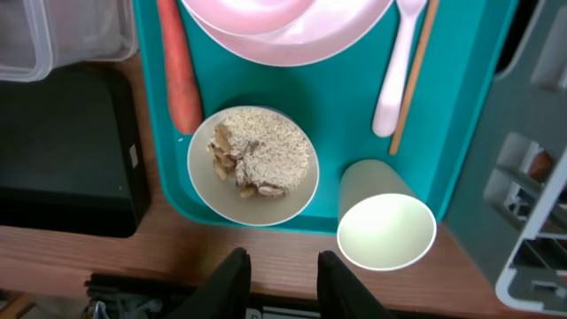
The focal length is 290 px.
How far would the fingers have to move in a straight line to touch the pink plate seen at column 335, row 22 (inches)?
8.1 inches away.

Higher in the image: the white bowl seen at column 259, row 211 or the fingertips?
In the image, the white bowl seen at column 259, row 211 appears higher than the fingertips.

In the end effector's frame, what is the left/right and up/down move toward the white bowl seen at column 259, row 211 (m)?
Move 0.025 metres left and 0.100 metres down.

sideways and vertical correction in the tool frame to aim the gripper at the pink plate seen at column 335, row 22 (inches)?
Move 1.7 inches right and 2.8 inches up.

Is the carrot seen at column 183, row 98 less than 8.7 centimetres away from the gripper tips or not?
nope

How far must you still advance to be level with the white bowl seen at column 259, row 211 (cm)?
Close to 16.5 centimetres.

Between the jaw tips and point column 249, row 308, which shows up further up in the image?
In the image, the jaw tips appear further up.

